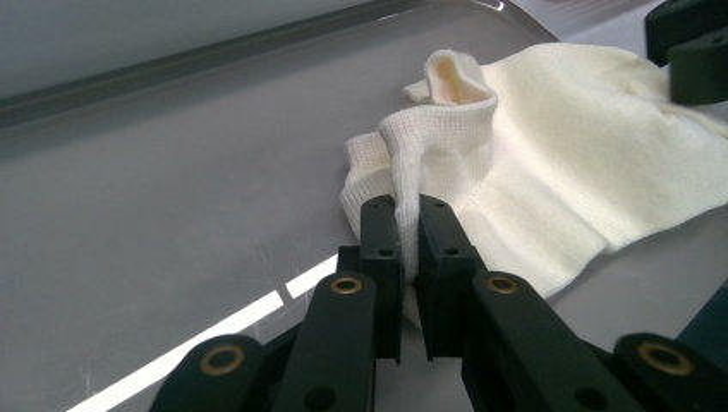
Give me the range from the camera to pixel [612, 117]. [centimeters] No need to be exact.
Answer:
Around 12 centimeters.
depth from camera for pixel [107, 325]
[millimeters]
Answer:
Around 98 millimeters.
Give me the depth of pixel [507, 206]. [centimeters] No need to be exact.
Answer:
Around 11 centimeters.
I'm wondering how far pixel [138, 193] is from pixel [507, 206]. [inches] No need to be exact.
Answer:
Around 5 inches.
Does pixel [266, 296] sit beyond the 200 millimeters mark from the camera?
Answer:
No.
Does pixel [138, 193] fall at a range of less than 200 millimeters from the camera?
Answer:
Yes.
